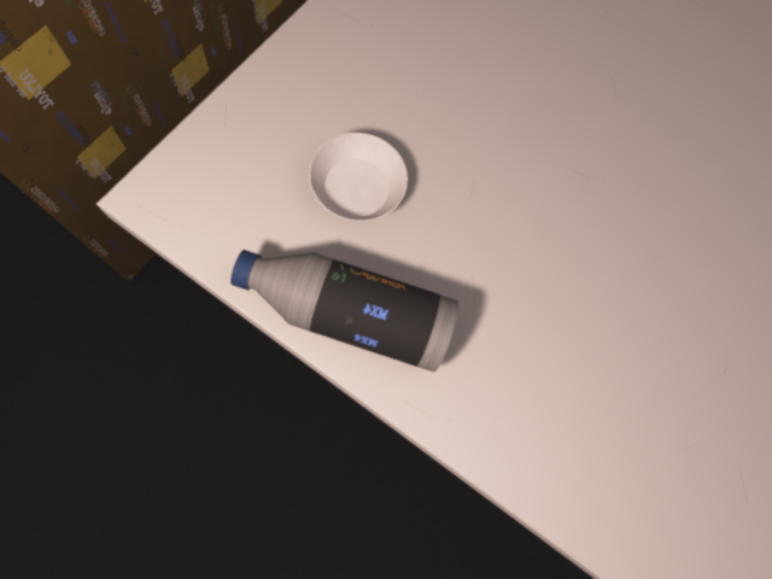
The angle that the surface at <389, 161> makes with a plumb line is 32°.
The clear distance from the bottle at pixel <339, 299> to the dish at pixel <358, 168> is 0.04 m.
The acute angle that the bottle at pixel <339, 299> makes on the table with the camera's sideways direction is 17°.
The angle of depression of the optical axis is 72°.
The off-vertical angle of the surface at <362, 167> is 89°.
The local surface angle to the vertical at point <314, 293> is 74°.
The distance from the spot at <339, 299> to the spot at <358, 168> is 0.15 m.
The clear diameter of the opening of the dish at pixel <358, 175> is 0.08 m.
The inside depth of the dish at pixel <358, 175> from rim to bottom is 0.02 m.
